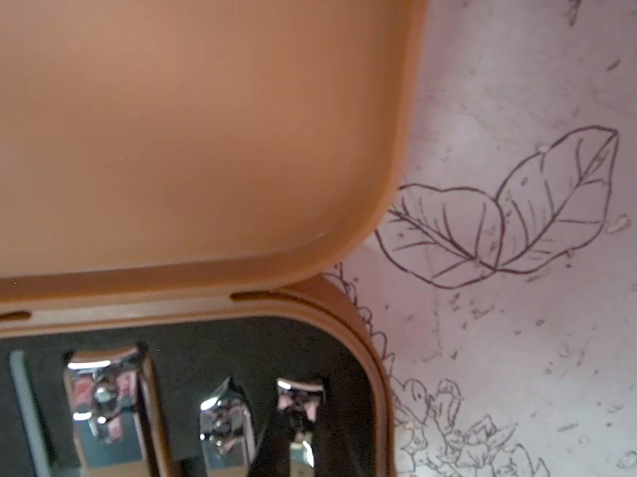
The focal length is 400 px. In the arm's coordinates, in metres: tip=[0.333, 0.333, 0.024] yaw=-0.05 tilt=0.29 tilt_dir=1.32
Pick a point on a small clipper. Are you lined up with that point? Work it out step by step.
Small clipper: at (298, 403)
Where the gripper would land: (304, 430)
Error right in the picture ~ -0.001 m
Error up in the picture ~ 0.009 m
Picture right, in the arm's axes = (cos(yaw), sin(yaw)) = (cos(-0.05), sin(-0.05)) = (0.999, -0.050)
Picture up, in the arm's axes = (-sin(yaw), cos(yaw)) = (0.050, 0.999)
Move = error right * picture right + error up * picture up = -0.001 * (0.999, -0.050) + 0.009 * (0.050, 0.999) = (-0.001, 0.009) m
New position = tip + move = (0.333, 0.333) + (-0.001, 0.009) = (0.332, 0.342) m
Distance to move = sqrt((-0.001)**2 + 0.009**2) = 0.009 m
Lined up (within 0.02 m)? 0.009 < 0.02, so yes
